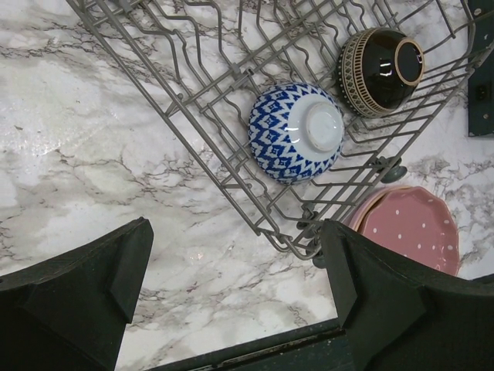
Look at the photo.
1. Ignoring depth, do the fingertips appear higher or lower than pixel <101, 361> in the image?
higher
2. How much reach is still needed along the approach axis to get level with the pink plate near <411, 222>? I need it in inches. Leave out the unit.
6.0
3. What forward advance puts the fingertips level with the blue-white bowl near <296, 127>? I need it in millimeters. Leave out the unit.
154
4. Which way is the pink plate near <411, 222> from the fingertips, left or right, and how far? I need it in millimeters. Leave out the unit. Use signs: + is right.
232
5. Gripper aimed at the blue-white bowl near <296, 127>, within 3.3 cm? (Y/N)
N
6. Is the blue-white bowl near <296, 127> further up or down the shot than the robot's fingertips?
up
